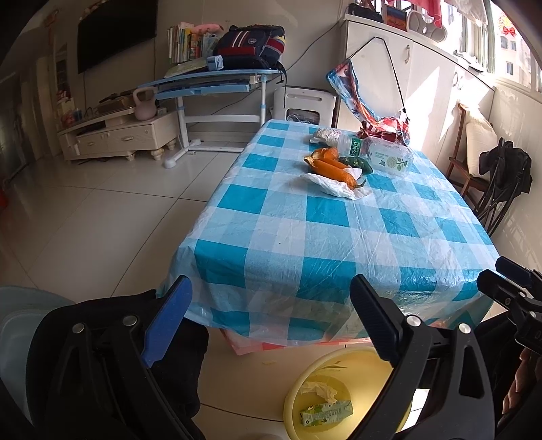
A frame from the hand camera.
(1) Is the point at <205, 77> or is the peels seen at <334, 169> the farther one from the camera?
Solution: The point at <205, 77>, it's more distant.
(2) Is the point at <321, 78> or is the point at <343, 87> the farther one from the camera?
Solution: The point at <321, 78>, it's more distant.
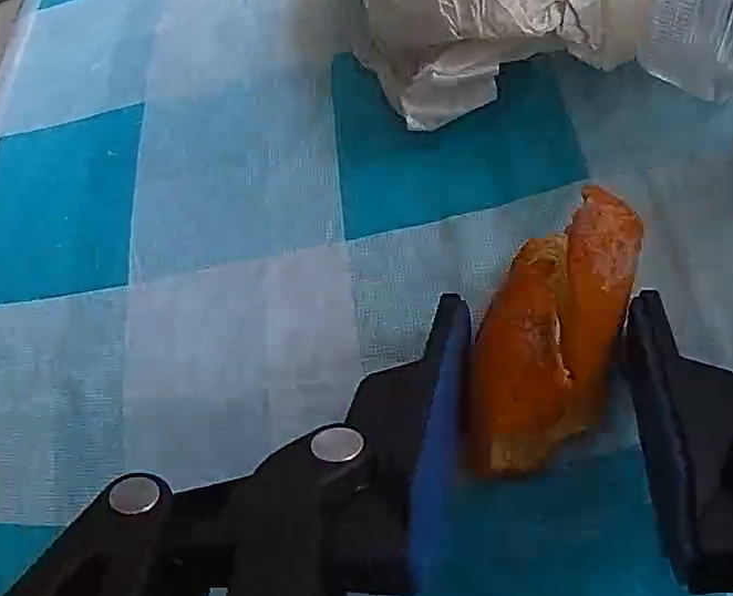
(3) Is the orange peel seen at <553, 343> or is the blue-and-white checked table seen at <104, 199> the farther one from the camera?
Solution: The blue-and-white checked table, it's more distant.
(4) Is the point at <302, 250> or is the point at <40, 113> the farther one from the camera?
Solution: The point at <40, 113>, it's more distant.
